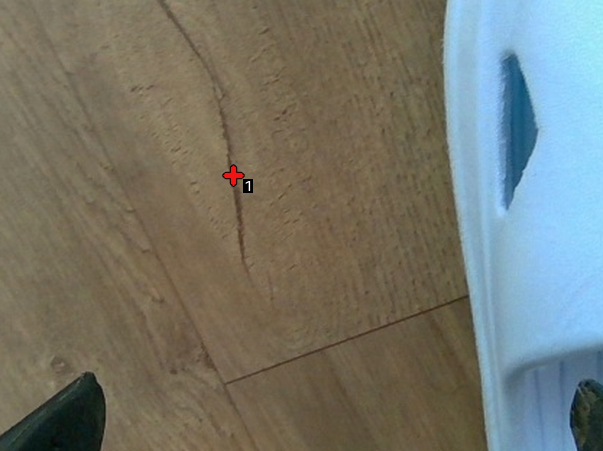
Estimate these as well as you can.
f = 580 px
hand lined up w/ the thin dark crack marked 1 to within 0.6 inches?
no
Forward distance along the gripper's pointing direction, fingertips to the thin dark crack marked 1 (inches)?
Measured along the approach axis, the fingertips are short of the thin dark crack marked 1 by 2.9 inches.
